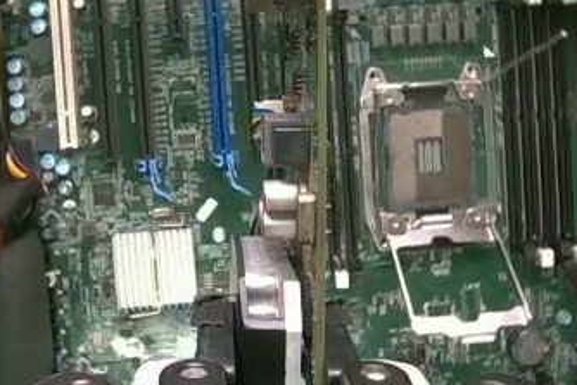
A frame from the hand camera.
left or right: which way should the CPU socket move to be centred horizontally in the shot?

left

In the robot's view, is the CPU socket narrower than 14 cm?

Yes

